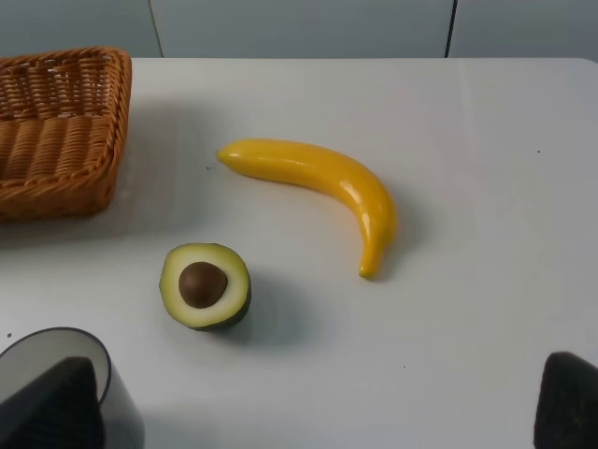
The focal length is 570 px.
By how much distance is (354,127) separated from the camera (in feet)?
1.913

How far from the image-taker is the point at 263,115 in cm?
59.9

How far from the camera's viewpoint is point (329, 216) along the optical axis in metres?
0.499

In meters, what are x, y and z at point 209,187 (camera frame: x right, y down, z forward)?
(-0.084, -0.035, 0.526)

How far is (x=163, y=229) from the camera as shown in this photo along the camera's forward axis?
19.39 inches

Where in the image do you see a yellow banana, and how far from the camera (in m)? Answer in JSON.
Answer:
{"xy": [322, 182], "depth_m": 0.503}

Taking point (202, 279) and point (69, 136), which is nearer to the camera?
point (202, 279)

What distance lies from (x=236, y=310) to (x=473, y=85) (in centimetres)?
38.9

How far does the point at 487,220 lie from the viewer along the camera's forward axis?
0.494 m

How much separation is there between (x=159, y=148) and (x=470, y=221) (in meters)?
0.304

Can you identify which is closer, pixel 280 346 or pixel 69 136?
pixel 280 346

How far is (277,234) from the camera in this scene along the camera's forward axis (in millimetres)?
487

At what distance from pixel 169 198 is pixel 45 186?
0.106 meters

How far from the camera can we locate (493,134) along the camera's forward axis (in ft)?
1.870

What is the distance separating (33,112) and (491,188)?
456 millimetres

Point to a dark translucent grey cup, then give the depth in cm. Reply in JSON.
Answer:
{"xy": [56, 344], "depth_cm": 31.5}

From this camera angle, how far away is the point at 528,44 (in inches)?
30.29

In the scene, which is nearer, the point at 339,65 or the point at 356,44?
the point at 339,65

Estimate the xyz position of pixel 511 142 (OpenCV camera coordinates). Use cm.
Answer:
(20.6, -8.1, 56.1)

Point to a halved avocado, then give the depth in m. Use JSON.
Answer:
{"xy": [205, 284], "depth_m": 0.394}
